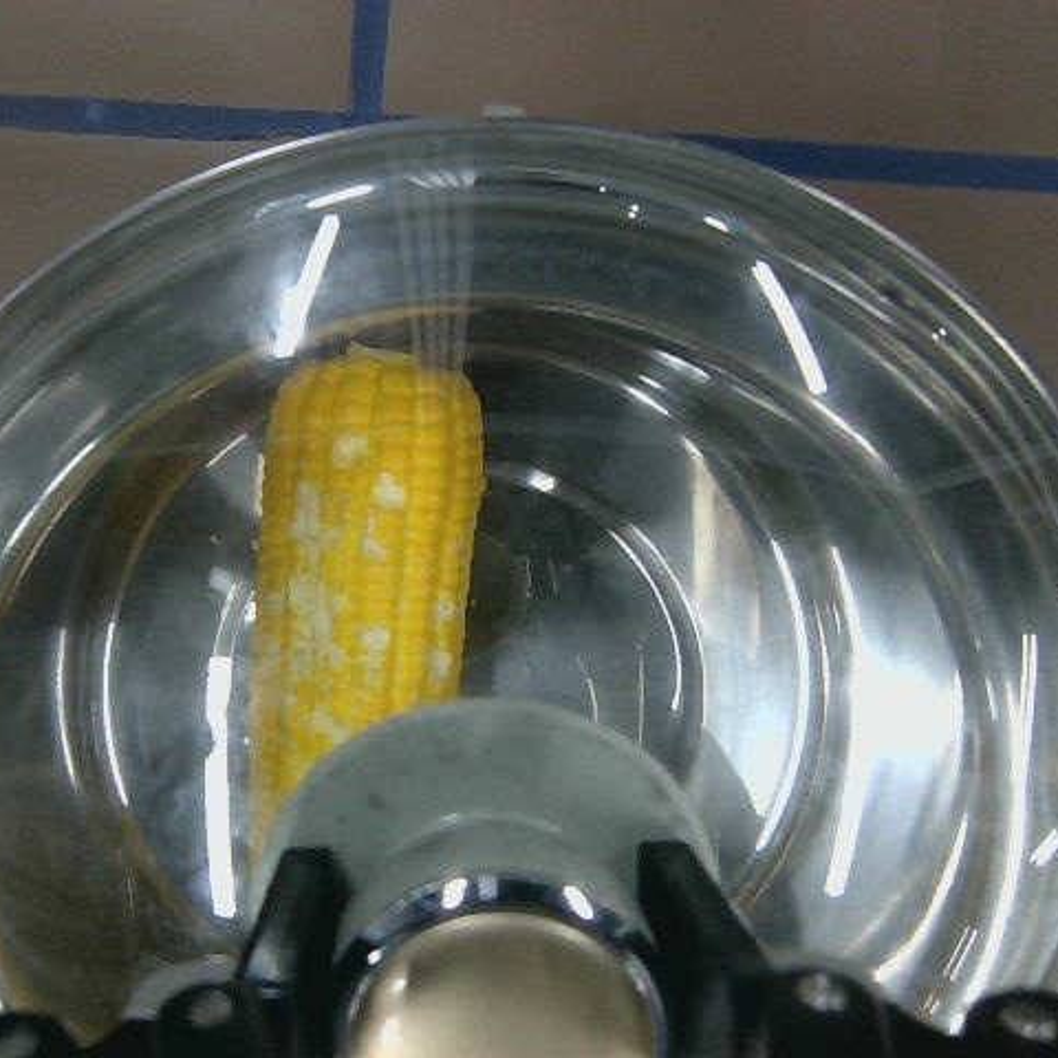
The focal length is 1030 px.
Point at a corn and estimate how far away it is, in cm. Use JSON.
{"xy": [371, 474], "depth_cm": 21.5}
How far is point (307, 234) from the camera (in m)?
0.192
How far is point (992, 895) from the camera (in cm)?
20.5
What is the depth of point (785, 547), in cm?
26.2
